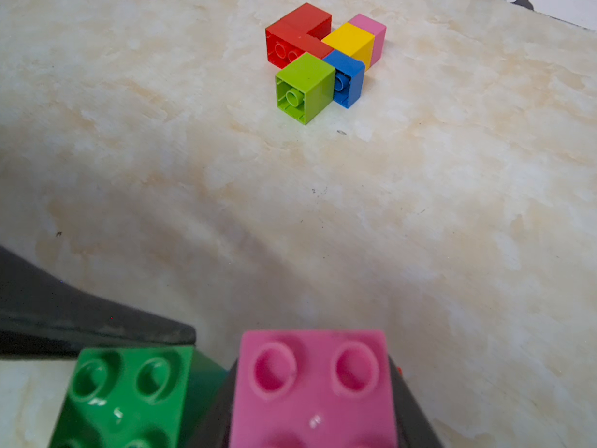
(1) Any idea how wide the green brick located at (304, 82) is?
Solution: 5.2 cm, roughly.
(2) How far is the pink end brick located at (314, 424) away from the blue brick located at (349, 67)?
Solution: roughly 24.3 cm
